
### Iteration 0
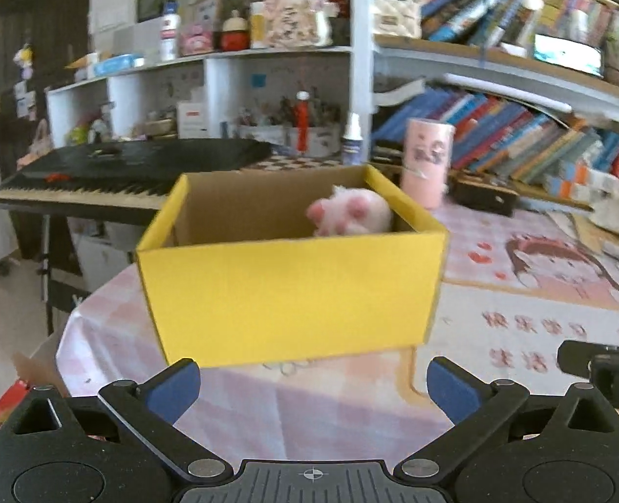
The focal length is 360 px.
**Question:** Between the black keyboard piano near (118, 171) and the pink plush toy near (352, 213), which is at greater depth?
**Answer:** The black keyboard piano

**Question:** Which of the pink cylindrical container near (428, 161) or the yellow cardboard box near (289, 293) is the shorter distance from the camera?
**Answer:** The yellow cardboard box

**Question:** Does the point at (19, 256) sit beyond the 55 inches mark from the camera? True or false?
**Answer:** True

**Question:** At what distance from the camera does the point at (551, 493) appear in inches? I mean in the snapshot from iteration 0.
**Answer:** 1.6 inches


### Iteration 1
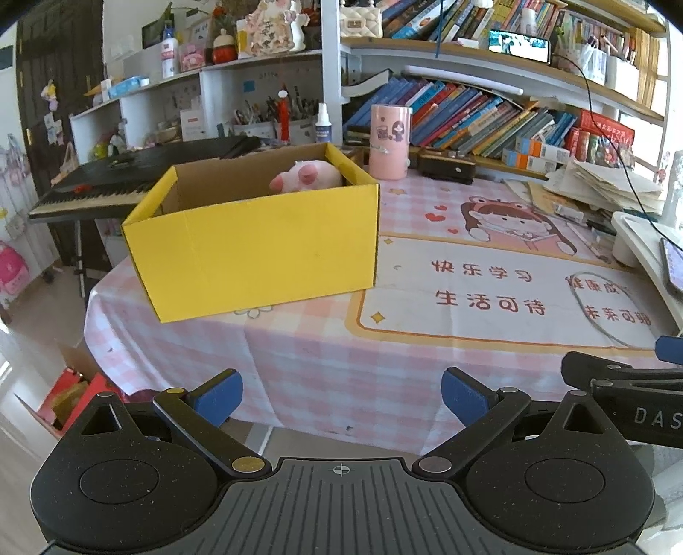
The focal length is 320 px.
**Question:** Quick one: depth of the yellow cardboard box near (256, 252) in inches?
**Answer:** 10.8 inches

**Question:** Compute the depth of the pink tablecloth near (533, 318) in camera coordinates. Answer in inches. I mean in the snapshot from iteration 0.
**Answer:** 13.7 inches

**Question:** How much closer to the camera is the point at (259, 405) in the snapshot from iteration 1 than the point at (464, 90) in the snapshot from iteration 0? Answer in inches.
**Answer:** 12.9 inches

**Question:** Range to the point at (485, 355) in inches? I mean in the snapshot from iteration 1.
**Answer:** 10.2 inches

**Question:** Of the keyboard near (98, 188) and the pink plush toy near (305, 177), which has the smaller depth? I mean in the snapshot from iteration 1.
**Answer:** The pink plush toy

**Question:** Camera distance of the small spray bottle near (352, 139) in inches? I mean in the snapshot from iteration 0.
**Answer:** 24.4 inches

